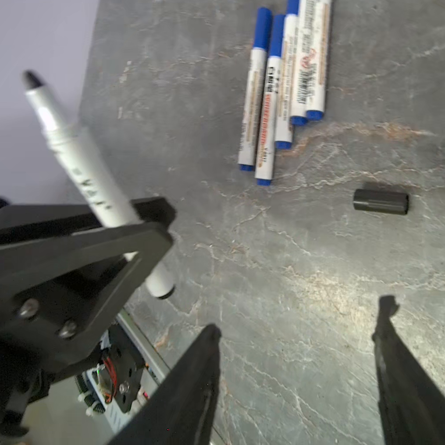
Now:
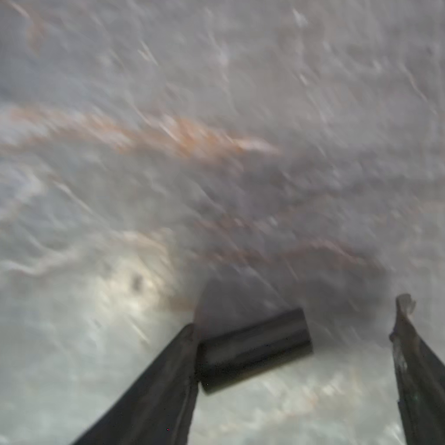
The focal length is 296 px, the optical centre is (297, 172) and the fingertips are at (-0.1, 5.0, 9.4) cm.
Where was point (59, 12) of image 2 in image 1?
[353, 88]
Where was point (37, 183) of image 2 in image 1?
[336, 150]
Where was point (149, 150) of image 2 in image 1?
[377, 136]
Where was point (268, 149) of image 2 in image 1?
[430, 134]
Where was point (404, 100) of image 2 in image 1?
out of view
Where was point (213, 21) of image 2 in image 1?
[408, 81]
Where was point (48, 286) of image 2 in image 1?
[333, 190]
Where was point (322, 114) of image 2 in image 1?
out of view
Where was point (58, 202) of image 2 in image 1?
[342, 157]
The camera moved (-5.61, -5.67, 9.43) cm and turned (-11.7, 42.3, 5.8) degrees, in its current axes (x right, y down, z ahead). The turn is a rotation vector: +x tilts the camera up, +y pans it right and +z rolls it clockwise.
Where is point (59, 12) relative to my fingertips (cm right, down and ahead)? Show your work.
In image 1: (353, 88)
Lens distortion: small, but non-square pixels can throw off triangulation
Depth by eye ≈ 7.8 cm
Right of the camera ≈ -6.3 cm
Down from the camera ≈ -4.0 cm
Offset = (right, down, depth) − fingertips = (-6.3, -4.0, 7.8) − (-0.1, 5.0, 9.4) = (-6.2, -9.0, -1.6) cm
If I closed now, would that point be between the fingertips? no
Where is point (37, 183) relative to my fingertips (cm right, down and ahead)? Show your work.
In image 1: (336, 150)
Lens distortion: small
With the camera's turn undone = (336, 150) rotated by (11.7, -42.3, -5.8) degrees = (80, 81)
Parallax in y = 81 − 183 = -102 px
Pixels from centre = 81 − 172 = -91 px
Depth = (focal length × move down − pixels from centre × move ahead) / parallax = (296 × (-5.67) − (-91) × 9.43) / (-102) = (-1678.32 − (-858.13)) / (-102) = -820.19 / (-102) = 8.0 cm
Right of the camera = (x − centre x) × depth / focal length = (37 − 297) × 8.0 / 296 = -7.0 cm
Down from the camera = (y − centre y) × depth / focal length = (183 − 172) × 8.0 / 296 = 0.3 cm
Offset = (right, down, depth) − fingertips = (-7.0, 0.3, 8.0) − (-0.1, 5.0, 9.4) = (-6.9, -4.7, -1.4) cm
If I closed now, would that point be between the fingertips? no
